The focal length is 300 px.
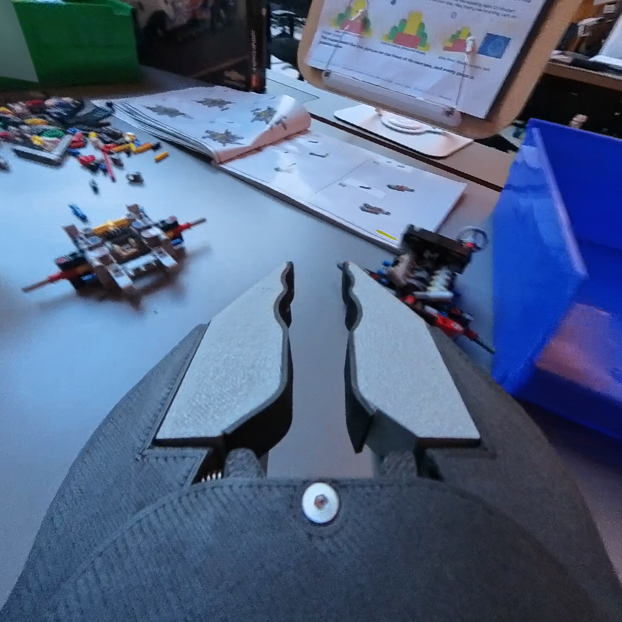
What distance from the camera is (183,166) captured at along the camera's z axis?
363mm

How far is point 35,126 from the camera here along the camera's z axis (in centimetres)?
37.6

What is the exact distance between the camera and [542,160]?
0.223 metres

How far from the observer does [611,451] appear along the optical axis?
0.616 feet

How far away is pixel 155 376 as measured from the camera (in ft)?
0.260

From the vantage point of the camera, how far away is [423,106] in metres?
0.392

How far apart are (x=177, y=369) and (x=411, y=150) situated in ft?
1.713

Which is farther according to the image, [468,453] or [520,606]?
[468,453]

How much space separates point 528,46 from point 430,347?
0.481 m

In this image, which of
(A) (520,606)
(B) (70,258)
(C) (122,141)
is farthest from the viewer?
(C) (122,141)

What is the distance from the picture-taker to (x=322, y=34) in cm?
43.6

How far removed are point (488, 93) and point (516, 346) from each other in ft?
1.215

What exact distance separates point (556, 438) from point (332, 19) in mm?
578

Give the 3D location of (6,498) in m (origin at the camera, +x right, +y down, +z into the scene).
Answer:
(-0.138, 0.085, 0.149)

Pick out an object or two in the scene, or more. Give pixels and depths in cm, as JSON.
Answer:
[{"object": "green bin", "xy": [82, 33], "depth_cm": 45.0}, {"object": "dark box", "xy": [192, 5], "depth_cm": 50.5}, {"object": "black assembly", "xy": [431, 269], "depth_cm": 23.6}, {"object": "blue bin", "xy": [600, 265], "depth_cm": 31.8}, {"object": "flat grey assembly", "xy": [117, 249], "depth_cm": 23.4}]

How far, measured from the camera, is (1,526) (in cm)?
14.2

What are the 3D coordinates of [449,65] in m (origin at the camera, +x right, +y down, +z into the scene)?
(0.185, -0.327, 0.379)

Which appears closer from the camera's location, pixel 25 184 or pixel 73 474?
pixel 73 474
